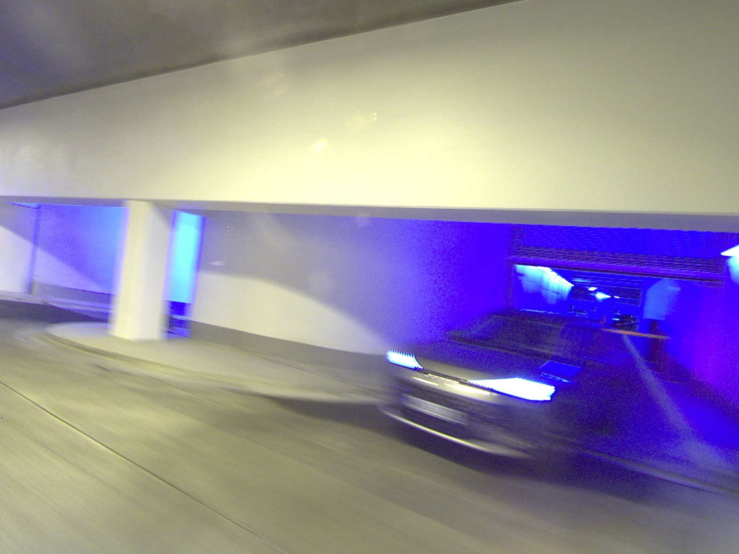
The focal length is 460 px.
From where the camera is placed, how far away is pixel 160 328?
808cm

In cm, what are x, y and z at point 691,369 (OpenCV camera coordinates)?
(798, 219, 1118)

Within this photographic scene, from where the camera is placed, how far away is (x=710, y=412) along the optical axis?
8.22m

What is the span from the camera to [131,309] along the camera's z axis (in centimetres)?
766

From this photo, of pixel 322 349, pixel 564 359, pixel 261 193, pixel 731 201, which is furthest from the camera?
pixel 322 349

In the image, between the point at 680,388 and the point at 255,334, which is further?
the point at 680,388

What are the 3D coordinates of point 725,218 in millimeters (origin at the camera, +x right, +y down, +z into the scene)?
(2840, -453, 3626)

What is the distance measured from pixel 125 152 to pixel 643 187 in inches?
308

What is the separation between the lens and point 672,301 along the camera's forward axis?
15.5 m

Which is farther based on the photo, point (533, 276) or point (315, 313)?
point (533, 276)

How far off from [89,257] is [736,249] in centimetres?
1575

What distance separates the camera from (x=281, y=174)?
19.9 feet

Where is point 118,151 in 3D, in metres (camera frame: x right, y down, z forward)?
(-4.41, -2.12, 8.09)

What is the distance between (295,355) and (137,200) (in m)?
3.67

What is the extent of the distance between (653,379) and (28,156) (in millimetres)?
15611

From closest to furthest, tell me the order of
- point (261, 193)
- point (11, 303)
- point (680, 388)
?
1. point (261, 193)
2. point (680, 388)
3. point (11, 303)

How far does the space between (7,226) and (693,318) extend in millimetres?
18521

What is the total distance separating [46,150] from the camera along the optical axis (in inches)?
379

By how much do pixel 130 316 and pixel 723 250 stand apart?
11550 millimetres

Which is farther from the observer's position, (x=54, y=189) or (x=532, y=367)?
(x=54, y=189)

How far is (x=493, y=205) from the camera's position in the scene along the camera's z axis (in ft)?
15.0

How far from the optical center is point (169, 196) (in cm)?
725

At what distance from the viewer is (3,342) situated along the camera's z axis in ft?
23.1
